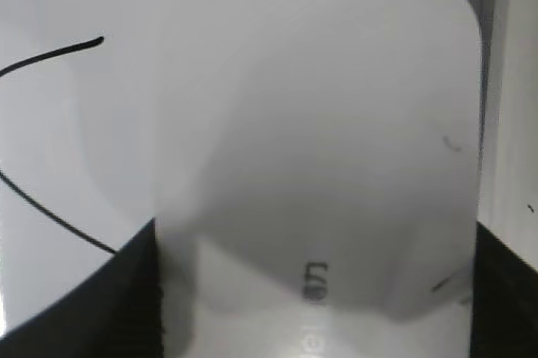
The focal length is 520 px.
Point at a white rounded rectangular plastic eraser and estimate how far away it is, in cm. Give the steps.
Location: (319, 93)
Endpoints: (158, 188), (477, 188)
Span in the image = 477 - 158 = 319 px
True span: about 6.0 cm
Distance from the camera = focal length * true span / span in the image = 520 * 6.0 / 319 = 9.8 cm
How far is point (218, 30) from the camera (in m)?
0.095
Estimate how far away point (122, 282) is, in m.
0.088
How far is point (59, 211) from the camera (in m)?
0.199
